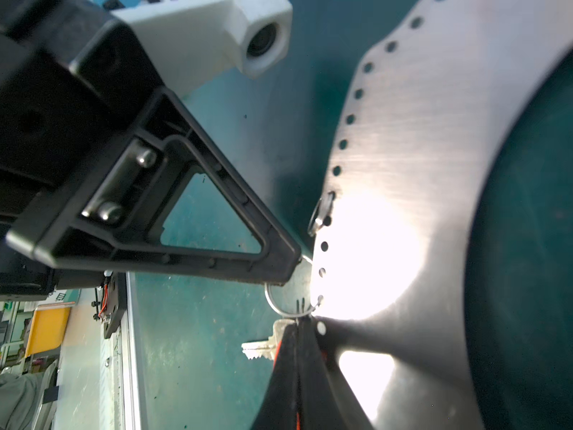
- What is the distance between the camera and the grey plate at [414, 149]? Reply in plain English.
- Somewhere near 0.082m.
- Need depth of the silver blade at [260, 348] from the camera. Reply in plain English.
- Roughly 0.136m from the viewpoint.
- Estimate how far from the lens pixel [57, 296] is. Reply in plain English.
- The camera is 0.589m from pixel [57, 296].
